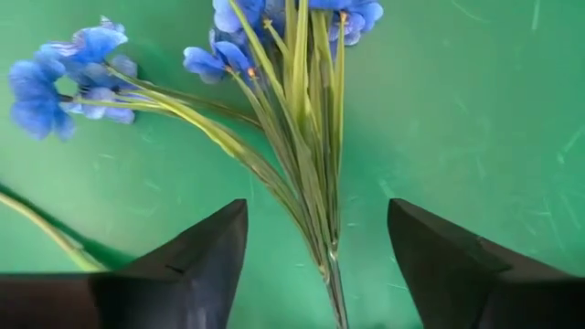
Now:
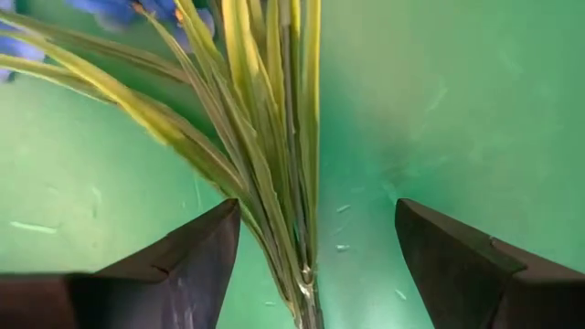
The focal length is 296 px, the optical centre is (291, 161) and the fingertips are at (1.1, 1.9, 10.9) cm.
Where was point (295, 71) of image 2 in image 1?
[330, 114]
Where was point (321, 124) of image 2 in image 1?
[343, 146]
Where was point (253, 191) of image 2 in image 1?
[296, 189]
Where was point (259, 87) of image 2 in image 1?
[309, 123]
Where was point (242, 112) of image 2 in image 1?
[300, 139]
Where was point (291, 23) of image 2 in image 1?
[328, 85]
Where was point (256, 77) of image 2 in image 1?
[307, 117]
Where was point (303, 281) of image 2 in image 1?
[332, 250]
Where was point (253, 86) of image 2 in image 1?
[306, 122]
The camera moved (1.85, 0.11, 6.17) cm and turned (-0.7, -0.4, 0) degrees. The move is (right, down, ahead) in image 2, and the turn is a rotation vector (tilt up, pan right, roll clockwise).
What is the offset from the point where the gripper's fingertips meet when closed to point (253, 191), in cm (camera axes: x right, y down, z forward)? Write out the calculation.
Match in image 1: (296, 189)
Lens distortion: small
With the camera's turn undone = (296, 189) rotated by (0.7, 0.4, 0) degrees = (298, 185)
Disparity in x = 298 − 253 = 45 px
Pixels from centre = 298 − 291 = 7 px
Depth = (focal length × move right − pixels from centre × move ahead) ÷ disparity = (296 × 1.85 − 7 × 6.17) ÷ 45 = (547.6 − 43.19) ÷ 45 = 504.41 ÷ 45 = 11.2 cm
Right of the camera = (x − centre x) × depth ÷ focal length = (253 − 291) × 11.2 ÷ 296 = -1.4 cm
Down from the camera = (y − centre y) × depth ÷ focal length = (191 − 161) × 11.2 ÷ 296 = 1.1 cm
From the fingertips = (right, down, depth) − fingertips = (-1.4, 1.1, 11.2) − (1.1, 1.9, 10.9) = (-2.5, -0.8, 0.3) cm
Between the fingers? maybe
